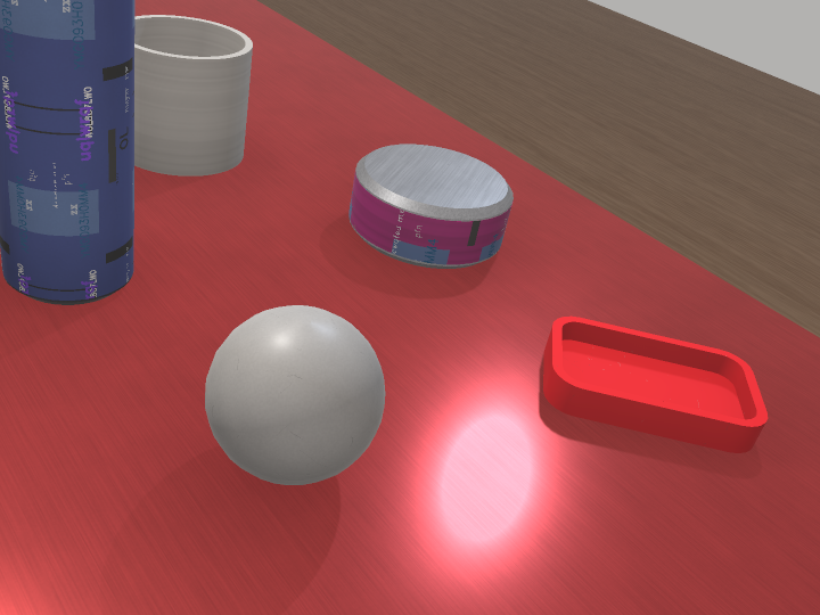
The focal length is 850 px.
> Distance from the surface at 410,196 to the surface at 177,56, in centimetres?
14cm
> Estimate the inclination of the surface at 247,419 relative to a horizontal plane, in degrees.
76 degrees
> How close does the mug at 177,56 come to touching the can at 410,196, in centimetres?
8cm
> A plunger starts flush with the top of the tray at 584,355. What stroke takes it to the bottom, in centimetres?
1cm
